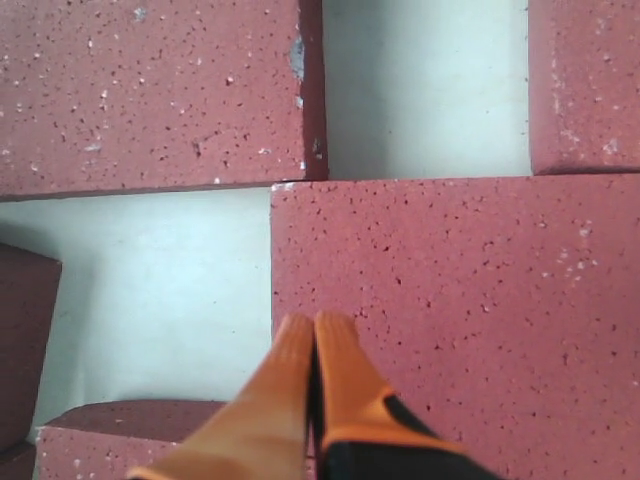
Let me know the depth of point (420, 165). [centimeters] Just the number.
24.9
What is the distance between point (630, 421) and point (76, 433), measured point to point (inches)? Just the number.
9.6
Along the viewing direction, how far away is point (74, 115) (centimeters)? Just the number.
23.8
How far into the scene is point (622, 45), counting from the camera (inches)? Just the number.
7.1
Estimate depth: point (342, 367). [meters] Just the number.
0.090
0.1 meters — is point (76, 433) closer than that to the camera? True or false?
false
